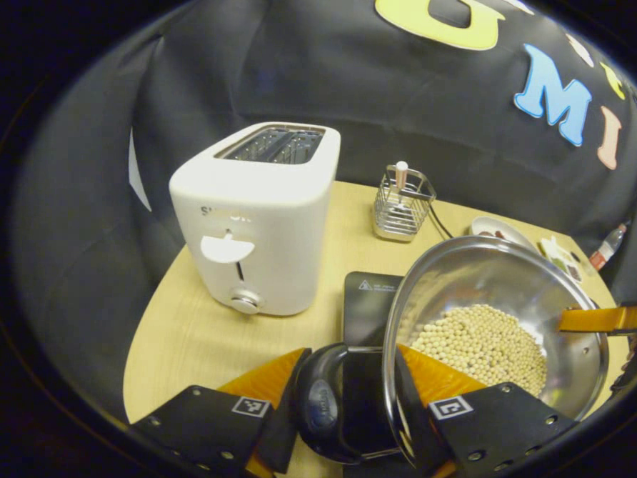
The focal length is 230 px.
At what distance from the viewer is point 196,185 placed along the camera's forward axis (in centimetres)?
14.4

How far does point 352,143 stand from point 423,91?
0.712ft

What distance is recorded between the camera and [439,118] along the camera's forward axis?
0.396 meters

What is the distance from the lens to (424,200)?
12.35 inches

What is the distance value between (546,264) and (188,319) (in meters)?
0.455

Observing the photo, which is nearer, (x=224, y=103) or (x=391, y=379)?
(x=391, y=379)

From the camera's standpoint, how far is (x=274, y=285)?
0.676 ft

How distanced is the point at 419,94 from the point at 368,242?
38.1 cm

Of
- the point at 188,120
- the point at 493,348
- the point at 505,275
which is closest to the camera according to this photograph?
the point at 493,348

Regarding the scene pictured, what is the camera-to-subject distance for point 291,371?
4.09 inches

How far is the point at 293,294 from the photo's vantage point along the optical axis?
22.3 cm

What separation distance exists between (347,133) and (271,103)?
7.38 inches

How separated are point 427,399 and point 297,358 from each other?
3.09 inches

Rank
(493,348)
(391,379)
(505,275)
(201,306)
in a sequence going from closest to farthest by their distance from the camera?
(391,379) → (493,348) → (505,275) → (201,306)

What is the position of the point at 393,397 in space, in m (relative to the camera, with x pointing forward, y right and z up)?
(0.078, 0.031, -0.085)

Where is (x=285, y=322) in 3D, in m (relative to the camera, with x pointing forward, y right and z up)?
(0.248, -0.041, -0.109)

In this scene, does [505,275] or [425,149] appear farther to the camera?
[425,149]

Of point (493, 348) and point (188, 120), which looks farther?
point (188, 120)

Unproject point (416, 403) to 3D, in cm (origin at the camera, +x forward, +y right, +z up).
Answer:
(6.5, 3.7, -7.9)

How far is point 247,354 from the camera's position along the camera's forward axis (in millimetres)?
210

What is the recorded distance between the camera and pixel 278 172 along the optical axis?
15.9cm

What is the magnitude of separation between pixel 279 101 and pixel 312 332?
490mm

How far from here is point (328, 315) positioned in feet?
0.851
